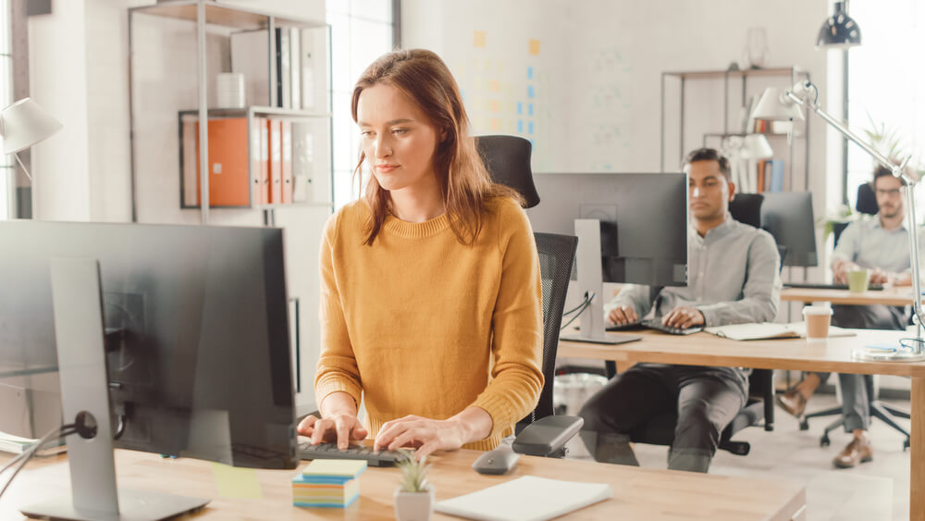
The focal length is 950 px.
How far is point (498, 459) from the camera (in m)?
1.497
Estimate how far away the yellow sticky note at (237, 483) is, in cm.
136.0
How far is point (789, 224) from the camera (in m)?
4.461
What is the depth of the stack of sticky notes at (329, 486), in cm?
133.5
